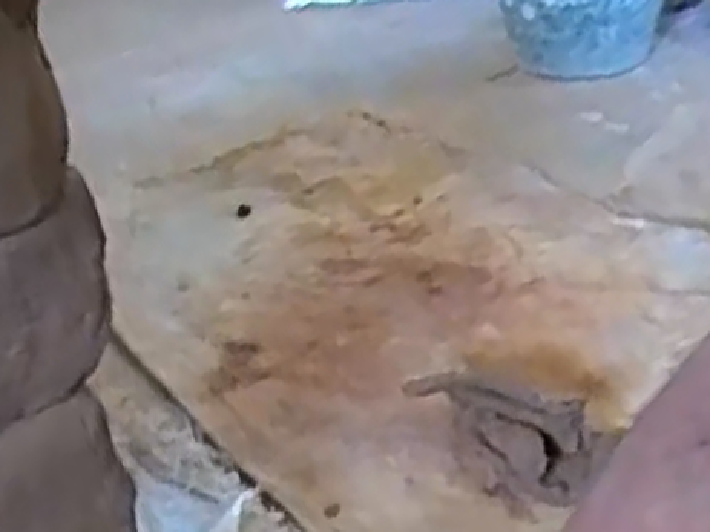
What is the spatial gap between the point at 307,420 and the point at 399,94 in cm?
62.1

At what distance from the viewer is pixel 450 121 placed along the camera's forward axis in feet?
4.264

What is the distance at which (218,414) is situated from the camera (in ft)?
2.786

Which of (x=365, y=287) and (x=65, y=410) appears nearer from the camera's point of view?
(x=65, y=410)

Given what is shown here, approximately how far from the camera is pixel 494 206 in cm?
112.5

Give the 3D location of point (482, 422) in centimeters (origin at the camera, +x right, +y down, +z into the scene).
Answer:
(8.7, 10.8, 83.1)

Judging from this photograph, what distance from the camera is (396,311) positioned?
994mm

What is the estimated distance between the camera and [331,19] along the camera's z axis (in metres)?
1.713

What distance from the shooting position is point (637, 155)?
44.48 inches

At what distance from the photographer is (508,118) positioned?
1.283 meters

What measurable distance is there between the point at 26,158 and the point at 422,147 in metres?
0.734

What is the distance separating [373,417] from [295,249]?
0.897 ft

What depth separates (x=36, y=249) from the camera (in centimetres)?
53.8

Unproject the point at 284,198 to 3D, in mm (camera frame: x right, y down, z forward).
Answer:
(-70, -67, 1170)

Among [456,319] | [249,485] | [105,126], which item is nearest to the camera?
[249,485]

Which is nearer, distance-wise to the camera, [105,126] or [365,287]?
[365,287]

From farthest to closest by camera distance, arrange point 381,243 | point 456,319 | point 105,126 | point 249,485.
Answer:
point 105,126, point 381,243, point 456,319, point 249,485

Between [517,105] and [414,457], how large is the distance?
0.599 m

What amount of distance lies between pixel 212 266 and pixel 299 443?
282 millimetres

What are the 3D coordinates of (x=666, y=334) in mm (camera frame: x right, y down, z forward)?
(231, 51, 911)

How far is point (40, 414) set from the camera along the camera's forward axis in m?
0.599

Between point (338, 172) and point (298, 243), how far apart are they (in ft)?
0.398

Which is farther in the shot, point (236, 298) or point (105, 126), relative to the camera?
point (105, 126)
